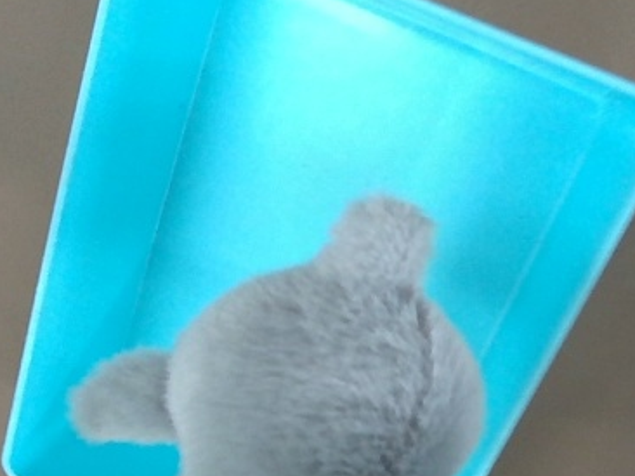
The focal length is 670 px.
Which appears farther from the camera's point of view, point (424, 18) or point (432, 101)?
point (432, 101)

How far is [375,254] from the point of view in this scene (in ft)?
0.52

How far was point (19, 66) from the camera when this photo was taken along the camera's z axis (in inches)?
16.95

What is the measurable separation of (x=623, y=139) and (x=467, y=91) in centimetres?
9.2

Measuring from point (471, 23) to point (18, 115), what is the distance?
0.30m

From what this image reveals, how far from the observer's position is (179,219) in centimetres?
43.1

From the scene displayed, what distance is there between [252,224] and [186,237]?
4.5 centimetres

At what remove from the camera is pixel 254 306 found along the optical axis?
0.455 ft

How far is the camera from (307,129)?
395 millimetres

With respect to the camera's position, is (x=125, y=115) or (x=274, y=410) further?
(x=125, y=115)

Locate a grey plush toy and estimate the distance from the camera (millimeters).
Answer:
[325, 424], 121 millimeters

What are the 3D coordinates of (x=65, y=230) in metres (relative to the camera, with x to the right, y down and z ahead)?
(-0.125, -0.004, 0.345)

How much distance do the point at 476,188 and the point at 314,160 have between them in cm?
9.5

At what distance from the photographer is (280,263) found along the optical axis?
0.42 m

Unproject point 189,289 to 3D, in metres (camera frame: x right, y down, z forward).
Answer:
(-0.082, 0.034, 0.444)

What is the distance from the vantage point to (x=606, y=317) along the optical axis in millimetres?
379

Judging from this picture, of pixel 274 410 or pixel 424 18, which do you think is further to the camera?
pixel 424 18

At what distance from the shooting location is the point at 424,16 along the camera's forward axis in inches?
11.91
